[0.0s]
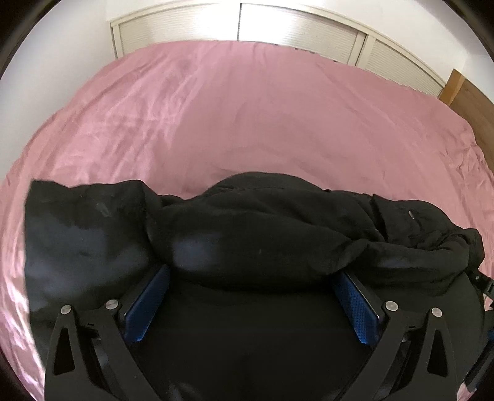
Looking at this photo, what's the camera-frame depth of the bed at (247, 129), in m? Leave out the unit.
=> 0.301
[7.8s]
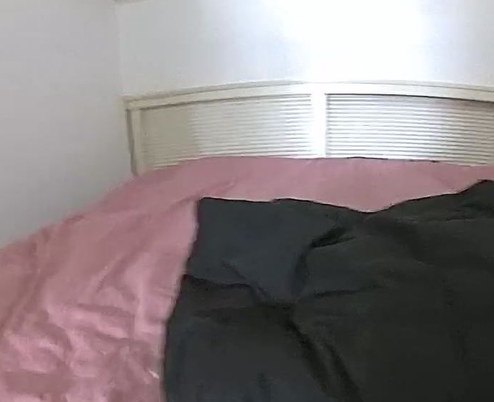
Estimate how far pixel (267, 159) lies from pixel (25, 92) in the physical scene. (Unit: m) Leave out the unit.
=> 0.886
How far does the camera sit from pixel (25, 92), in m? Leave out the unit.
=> 1.323
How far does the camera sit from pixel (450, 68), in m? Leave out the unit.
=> 1.500
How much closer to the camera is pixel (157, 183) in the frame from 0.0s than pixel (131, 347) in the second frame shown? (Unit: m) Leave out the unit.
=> 0.278
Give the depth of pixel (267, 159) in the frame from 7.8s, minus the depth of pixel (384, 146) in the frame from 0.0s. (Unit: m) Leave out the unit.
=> 1.184
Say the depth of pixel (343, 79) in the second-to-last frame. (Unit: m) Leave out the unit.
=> 0.489
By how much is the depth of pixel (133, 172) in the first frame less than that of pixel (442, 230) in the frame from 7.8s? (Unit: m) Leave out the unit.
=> 0.132
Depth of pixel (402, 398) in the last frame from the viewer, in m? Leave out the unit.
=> 0.249
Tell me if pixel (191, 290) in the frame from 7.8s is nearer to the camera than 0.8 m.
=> yes
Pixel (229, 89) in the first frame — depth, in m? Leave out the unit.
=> 0.360
